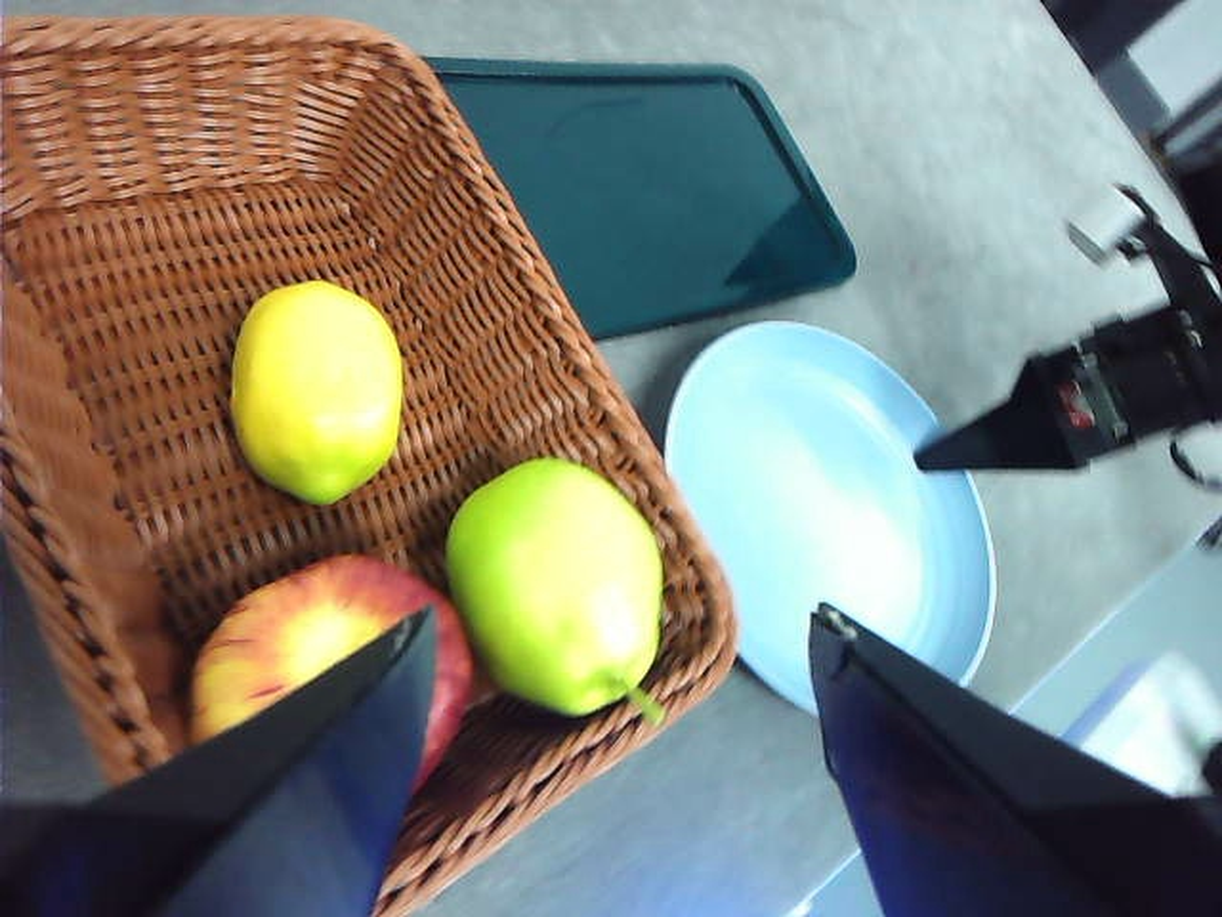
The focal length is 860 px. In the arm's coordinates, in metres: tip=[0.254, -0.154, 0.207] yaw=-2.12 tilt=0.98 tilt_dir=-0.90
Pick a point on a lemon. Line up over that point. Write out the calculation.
Lemon: at (319, 392)
Where the gripper would land: (359, 818)
Offset right in the picture ~ -0.043 m
Offset up in the picture ~ 0.116 m
Picture right, in the arm's axes = (cos(yaw), sin(yaw)) = (cos(-2.12), sin(-2.12)) = (-0.522, -0.853)
Picture up, in the arm's axes = (-sin(yaw), cos(yaw)) = (0.853, -0.522)
Move = offset right * picture right + offset up * picture up = -0.043 * (-0.522, -0.853) + 0.116 * (0.853, -0.522) = (0.121, -0.024) m
New position = tip + move = (0.254, -0.154) + (0.121, -0.024) = (0.375, -0.178) m
Distance to move = sqrt(0.121**2 + (-0.024)**2) = 0.123 m
Already lined up (within 0.02 m)? 0.123 >= 0.02, so no
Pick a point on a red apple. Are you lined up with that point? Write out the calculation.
Red apple: at (316, 640)
Where the gripper would land: (359, 818)
Offset right in the picture ~ -0.031 m
Offset up in the picture ~ 0.032 m
Picture right, in the arm's axes = (cos(yaw), sin(yaw)) = (cos(-2.12), sin(-2.12)) = (-0.522, -0.853)
Picture up, in the arm's axes = (-sin(yaw), cos(yaw)) = (0.853, -0.522)
Move = offset right * picture right + offset up * picture up = -0.031 * (-0.522, -0.853) + 0.032 * (0.853, -0.522) = (0.043, 0.010) m
New position = tip + move = (0.254, -0.154) + (0.043, 0.010) = (0.297, -0.144) m
Distance to move = sqrt(0.043**2 + 0.010**2) = 0.044 m
Lined up (within 0.02 m)? 0.044 >= 0.02, so no
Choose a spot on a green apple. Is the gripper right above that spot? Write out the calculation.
Green apple: at (556, 583)
Where the gripper would land: (359, 818)
Offset right in the picture ~ 0.035 m
Offset up in the picture ~ 0.059 m
Picture right, in the arm's axes = (cos(yaw), sin(yaw)) = (cos(-2.12), sin(-2.12)) = (-0.522, -0.853)
Picture up, in the arm's axes = (-sin(yaw), cos(yaw)) = (0.853, -0.522)
Move = offset right * picture right + offset up * picture up = 0.035 * (-0.522, -0.853) + 0.059 * (0.853, -0.522) = (0.032, -0.061) m
New position = tip + move = (0.254, -0.154) + (0.032, -0.061) = (0.286, -0.215) m
Distance to move = sqrt(0.032**2 + (-0.061)**2) = 0.069 m
Lined up (within 0.02 m)? 0.069 >= 0.02, so no
